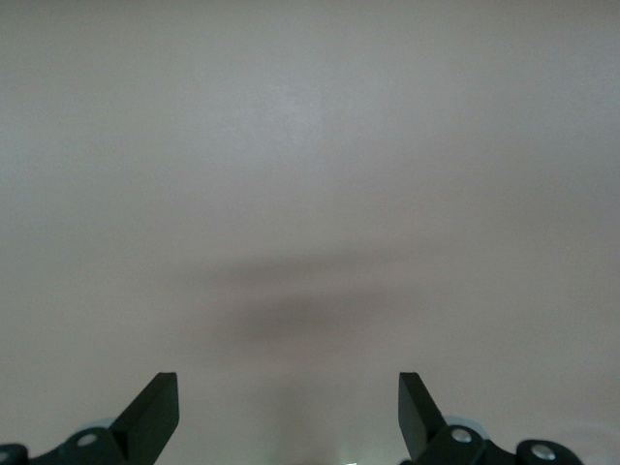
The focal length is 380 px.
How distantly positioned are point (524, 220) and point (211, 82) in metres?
0.55

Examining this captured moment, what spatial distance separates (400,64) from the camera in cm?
57.4

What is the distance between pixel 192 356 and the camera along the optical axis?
25.64 inches

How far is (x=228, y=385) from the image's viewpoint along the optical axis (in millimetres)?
663

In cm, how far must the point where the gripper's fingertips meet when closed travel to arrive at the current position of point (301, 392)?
54.8

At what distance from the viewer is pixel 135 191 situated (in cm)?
60.0

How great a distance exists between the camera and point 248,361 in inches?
25.81

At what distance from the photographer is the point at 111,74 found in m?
0.57

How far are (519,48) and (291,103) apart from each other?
1.189 ft

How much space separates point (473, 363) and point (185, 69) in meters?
0.69

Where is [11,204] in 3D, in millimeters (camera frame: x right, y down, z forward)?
(-486, -51, 599)

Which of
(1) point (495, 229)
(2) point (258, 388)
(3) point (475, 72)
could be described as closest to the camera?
(3) point (475, 72)

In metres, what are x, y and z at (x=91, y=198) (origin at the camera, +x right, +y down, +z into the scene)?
(-0.357, -0.062, 0.600)

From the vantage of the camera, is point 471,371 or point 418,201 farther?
point 471,371

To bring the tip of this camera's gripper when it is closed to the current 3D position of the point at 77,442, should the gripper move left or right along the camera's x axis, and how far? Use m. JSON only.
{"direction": "left", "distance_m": 0.055}

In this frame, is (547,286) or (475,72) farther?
(547,286)

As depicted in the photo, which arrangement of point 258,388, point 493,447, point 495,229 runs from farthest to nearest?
point 258,388 > point 495,229 > point 493,447

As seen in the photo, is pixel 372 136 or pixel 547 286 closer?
pixel 372 136

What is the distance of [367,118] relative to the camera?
23.13 inches

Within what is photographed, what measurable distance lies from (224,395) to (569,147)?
2.353 feet

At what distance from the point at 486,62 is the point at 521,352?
494 millimetres

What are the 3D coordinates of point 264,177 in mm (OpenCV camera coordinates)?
(-77, -94, 601)

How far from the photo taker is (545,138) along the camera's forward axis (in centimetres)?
59.8

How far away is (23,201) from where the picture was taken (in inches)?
23.57

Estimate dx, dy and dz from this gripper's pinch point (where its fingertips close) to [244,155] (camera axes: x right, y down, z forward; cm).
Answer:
(-9.8, -19.1, 42.9)

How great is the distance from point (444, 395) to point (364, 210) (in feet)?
1.21

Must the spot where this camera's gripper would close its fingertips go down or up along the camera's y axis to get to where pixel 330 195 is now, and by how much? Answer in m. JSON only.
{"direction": "up", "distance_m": 0.129}
